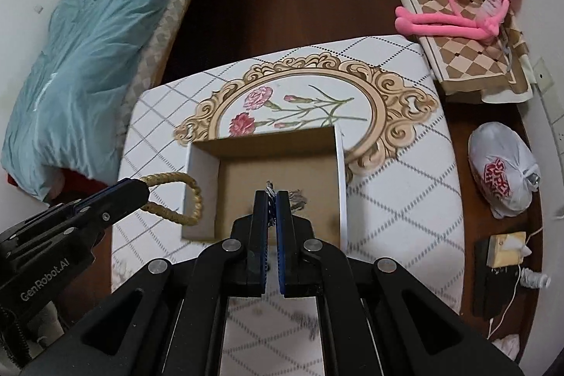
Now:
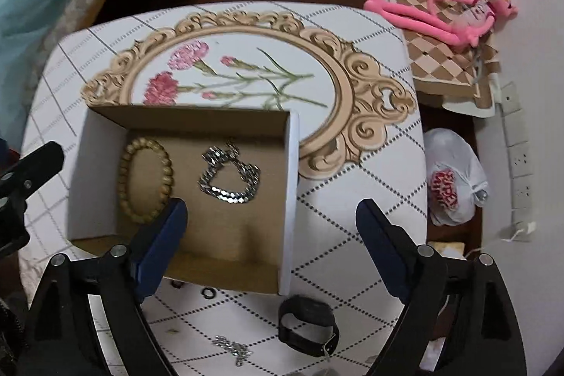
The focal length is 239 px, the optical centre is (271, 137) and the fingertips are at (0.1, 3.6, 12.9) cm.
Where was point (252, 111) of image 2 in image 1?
[309, 130]
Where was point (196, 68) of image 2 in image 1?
[266, 106]
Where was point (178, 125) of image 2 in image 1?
[259, 148]
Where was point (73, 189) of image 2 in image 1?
[185, 205]
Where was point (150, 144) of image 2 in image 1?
[238, 167]
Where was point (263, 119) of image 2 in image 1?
[318, 135]
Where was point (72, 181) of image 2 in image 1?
[184, 200]
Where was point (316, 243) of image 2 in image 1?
[370, 224]
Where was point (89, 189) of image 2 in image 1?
[195, 203]
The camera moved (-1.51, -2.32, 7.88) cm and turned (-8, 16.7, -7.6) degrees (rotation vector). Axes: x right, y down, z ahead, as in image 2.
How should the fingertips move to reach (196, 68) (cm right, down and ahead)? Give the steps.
In image 1: (266, 106)
Lens distortion: small
Corrected for the turn = (266, 106) rotated by (8, -16.7, 7.6) degrees = (200, 63)
Parallax in y = 63 - 68 = -5 px, too small to triangulate
Estimated depth: about 24.4 cm
Right of the camera: about -8.2 cm
Down from the camera: about -7.5 cm
Offset = (right, down, depth) - fingertips = (-8.2, -7.5, 24.4) - (0.1, 3.6, 12.9) = (-8.3, -11.1, 11.5) cm
Would closing now pinch that exact spot? no
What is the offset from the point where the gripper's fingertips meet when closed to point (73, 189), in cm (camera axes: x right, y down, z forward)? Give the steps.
In image 1: (185, 205)
Lens distortion: too large to triangulate
Estimated depth: about 14.3 cm
Right of the camera: about -16.4 cm
Down from the camera: about 4.3 cm
Offset = (right, down, depth) - fingertips = (-16.4, 4.3, 14.3) - (0.1, 3.6, 12.9) = (-16.5, 0.7, 1.4) cm
Would closing now pinch that exact spot? no
